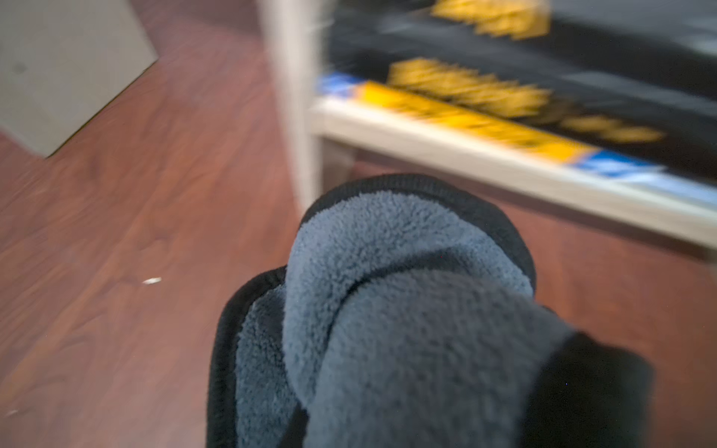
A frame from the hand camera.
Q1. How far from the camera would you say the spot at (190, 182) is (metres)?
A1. 0.217m

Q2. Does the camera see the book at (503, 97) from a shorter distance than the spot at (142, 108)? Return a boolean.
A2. True

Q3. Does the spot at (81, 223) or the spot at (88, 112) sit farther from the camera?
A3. The spot at (88, 112)

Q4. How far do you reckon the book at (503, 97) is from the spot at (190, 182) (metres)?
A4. 0.232m

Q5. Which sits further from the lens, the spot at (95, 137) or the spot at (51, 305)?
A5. The spot at (95, 137)

